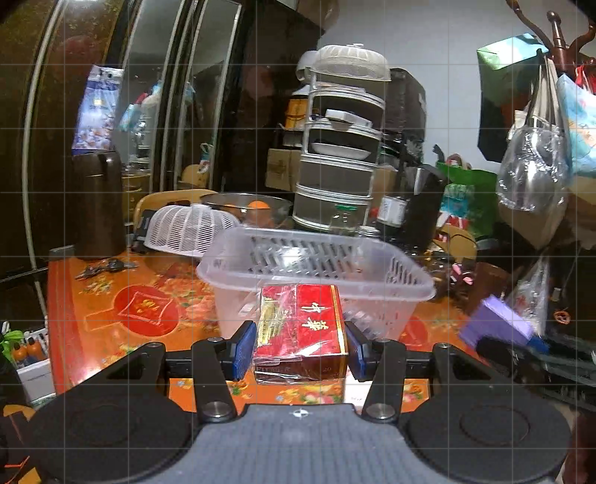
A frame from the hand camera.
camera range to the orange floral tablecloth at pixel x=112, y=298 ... 40.6 centimeters
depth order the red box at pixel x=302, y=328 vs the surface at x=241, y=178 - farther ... the surface at x=241, y=178
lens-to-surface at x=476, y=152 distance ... 109.8 centimeters
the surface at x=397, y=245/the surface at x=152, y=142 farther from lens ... the surface at x=152, y=142
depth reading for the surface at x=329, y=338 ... 12.6 centimeters
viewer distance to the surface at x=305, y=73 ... 131.7 centimeters
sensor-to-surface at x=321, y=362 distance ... 12.0 centimeters
